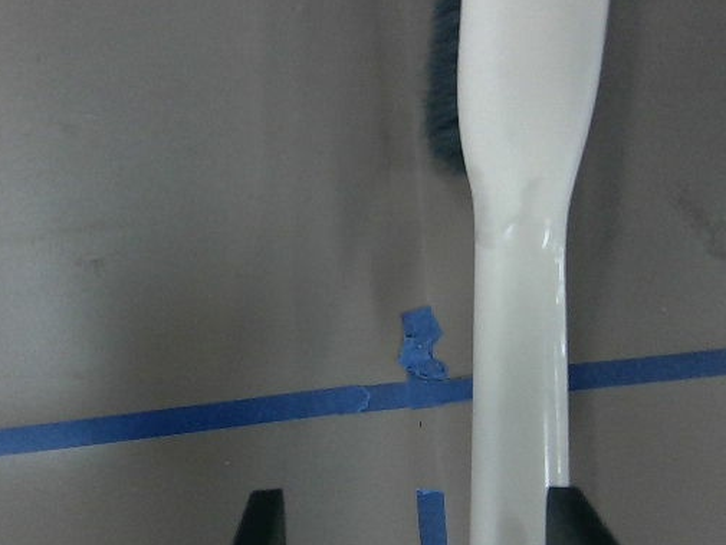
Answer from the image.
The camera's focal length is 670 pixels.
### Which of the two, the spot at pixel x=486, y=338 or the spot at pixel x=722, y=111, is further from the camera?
The spot at pixel x=722, y=111.

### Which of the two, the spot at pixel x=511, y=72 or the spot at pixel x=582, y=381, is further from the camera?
The spot at pixel x=582, y=381.

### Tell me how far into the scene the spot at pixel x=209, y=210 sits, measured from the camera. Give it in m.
0.226 m.

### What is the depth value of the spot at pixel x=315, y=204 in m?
0.227 m.

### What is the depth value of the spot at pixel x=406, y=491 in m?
0.243 m.

